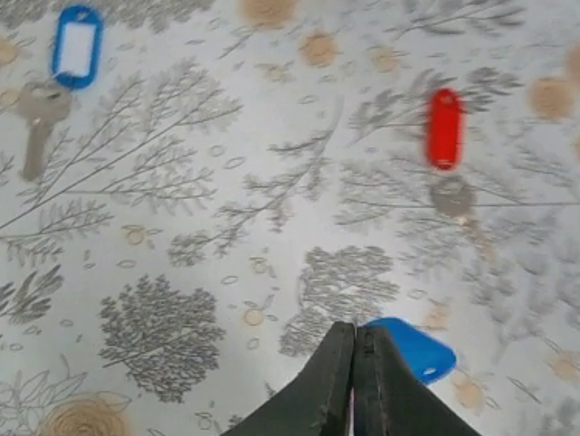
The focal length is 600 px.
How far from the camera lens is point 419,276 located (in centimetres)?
32.3

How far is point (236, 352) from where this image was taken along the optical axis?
12.08 inches

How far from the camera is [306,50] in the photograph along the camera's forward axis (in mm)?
352

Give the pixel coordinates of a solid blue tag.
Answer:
(413, 351)

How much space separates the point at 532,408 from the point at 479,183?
0.424ft

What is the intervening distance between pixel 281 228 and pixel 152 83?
10.5 cm

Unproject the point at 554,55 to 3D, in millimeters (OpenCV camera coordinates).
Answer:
(164, -102, 365)

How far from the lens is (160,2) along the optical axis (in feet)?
1.158

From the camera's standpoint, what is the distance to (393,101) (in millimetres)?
348

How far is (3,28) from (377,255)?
22.9cm

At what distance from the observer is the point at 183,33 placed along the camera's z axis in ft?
1.146

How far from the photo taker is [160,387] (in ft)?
0.985

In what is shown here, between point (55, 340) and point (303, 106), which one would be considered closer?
point (55, 340)

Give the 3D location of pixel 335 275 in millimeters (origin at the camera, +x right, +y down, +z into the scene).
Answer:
(25, 31, 320)

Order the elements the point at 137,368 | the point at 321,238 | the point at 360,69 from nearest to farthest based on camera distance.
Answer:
the point at 137,368
the point at 321,238
the point at 360,69

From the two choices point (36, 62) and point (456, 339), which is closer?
point (456, 339)

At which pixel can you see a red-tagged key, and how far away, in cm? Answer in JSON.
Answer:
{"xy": [444, 131], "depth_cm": 33.8}

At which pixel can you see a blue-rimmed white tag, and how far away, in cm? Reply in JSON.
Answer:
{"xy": [73, 47], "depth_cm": 34.0}

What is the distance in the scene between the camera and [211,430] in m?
0.296

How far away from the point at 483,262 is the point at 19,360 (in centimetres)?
24.2
